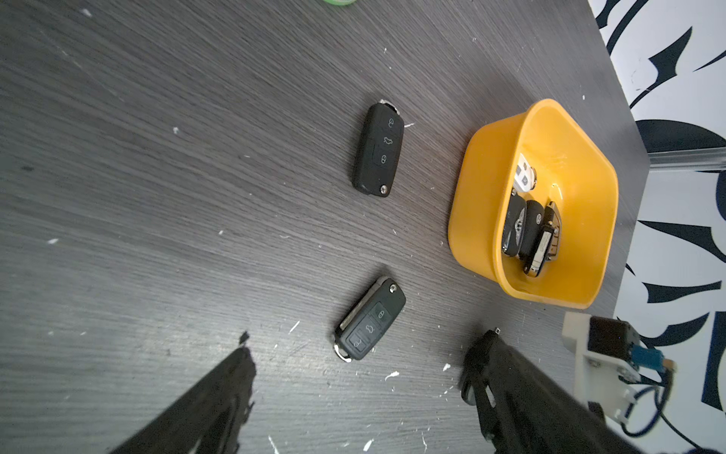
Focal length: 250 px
From the fingertips, the distance to the yellow storage box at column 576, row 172 comes to 14 inches.
The black car key at column 364, row 325 is located 4 inches from the end effector's fingertips.
